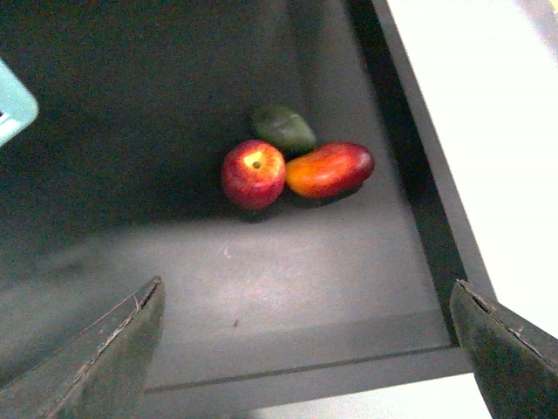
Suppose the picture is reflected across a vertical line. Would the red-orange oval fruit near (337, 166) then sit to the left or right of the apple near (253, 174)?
left
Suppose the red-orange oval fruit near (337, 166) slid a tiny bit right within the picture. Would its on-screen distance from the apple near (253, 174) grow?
yes
